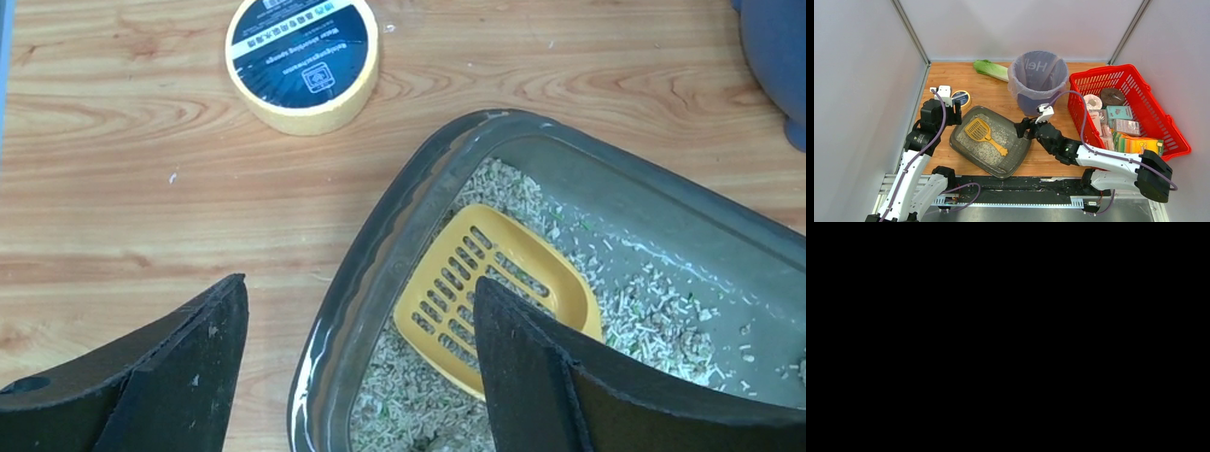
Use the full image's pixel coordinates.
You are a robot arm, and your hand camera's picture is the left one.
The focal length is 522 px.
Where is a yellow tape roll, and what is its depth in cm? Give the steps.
Position in the image: (301, 51)
Opposite edges: (224, 54), (377, 54)
Apparent span = 377 - 224 = 153 px
Real span ~ 10.5 cm
Depth = focal length * real span / apparent span = 522 * 10.5 / 153 = 35.8 cm
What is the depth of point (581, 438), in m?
0.079
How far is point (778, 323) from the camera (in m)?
0.342
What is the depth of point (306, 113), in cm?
34.7
